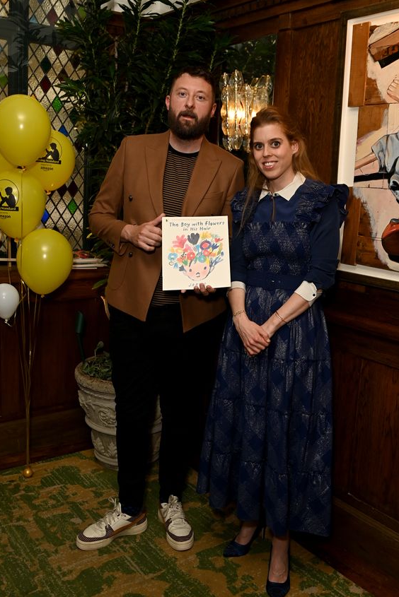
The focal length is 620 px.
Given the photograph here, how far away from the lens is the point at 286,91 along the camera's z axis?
266 cm

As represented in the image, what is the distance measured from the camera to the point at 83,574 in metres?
2.30

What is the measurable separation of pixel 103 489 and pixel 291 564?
958 millimetres

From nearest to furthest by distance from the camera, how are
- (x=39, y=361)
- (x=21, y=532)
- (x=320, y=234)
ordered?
(x=320, y=234) → (x=21, y=532) → (x=39, y=361)

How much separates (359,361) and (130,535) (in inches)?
46.2

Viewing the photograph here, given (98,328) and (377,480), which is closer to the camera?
(377,480)

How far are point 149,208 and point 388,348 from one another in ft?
3.40

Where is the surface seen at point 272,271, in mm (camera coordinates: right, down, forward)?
(259, -96, 2220)

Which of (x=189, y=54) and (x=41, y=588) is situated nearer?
(x=41, y=588)

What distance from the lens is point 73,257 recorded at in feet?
10.9

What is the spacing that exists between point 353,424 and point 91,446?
1.53 m

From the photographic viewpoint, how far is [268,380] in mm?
2207

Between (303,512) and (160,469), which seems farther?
(160,469)

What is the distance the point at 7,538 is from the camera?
2.52m

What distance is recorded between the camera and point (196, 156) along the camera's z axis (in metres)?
2.41

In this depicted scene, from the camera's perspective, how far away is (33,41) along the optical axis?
3.25 m

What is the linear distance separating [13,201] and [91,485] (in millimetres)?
1366

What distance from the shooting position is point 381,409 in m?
2.37

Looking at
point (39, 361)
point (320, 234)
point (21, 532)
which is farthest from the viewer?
point (39, 361)

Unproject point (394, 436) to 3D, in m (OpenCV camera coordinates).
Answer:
(0.73, 0.52, 2.33)

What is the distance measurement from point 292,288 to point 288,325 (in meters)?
0.13

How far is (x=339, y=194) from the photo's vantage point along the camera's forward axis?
2.17m

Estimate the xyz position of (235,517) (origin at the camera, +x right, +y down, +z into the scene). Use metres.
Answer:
(0.16, 0.96, 2.74)
